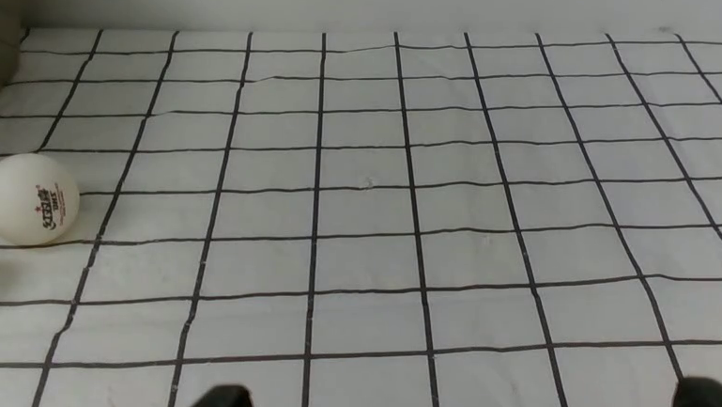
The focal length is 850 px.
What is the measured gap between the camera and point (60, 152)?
45.6cm

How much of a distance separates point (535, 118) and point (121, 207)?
0.738ft

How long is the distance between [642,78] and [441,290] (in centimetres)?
23.6

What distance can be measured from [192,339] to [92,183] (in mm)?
131

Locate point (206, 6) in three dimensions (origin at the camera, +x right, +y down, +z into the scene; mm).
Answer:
(-100, -129, 573)

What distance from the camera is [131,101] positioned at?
502 mm

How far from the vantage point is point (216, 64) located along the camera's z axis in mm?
539

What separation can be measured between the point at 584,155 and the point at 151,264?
0.223m

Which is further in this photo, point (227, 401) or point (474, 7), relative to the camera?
point (474, 7)

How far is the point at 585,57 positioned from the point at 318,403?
323mm

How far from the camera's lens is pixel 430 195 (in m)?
0.416

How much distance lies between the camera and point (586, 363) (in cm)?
32.0

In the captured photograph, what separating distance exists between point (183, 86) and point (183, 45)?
2.16 inches

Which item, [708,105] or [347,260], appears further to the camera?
[708,105]

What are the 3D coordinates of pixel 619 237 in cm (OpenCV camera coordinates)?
(11.9, 1.6, 38.4)

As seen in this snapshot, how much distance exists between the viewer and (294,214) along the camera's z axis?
40.6 cm

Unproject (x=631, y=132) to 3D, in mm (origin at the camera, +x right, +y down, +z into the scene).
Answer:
(149, -40, 461)

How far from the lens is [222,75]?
0.527 m

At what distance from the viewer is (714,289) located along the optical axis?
13.84 inches

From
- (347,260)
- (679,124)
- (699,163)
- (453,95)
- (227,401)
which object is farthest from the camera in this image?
(453,95)

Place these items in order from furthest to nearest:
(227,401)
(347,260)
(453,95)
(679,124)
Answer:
(453,95)
(679,124)
(347,260)
(227,401)

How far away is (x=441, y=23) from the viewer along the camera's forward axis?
22.46 inches

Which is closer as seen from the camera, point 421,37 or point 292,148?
point 292,148
